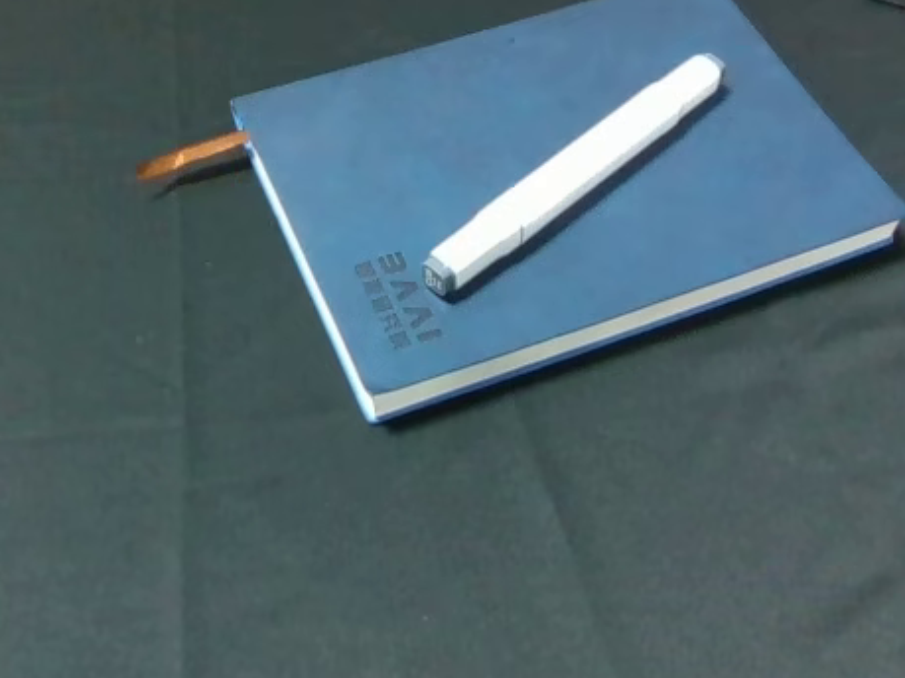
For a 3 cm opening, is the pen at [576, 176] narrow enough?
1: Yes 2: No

1

